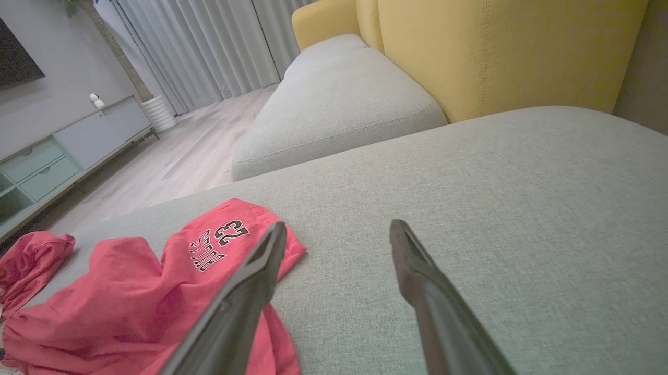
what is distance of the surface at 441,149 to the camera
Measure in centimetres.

~34.2 cm

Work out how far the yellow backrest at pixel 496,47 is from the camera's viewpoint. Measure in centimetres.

~43.7 cm

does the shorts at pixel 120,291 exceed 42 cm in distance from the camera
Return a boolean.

false

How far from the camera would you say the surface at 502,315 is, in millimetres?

~166 mm

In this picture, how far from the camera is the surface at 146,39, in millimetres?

~3114 mm

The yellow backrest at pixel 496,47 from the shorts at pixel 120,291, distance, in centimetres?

~61.2 cm

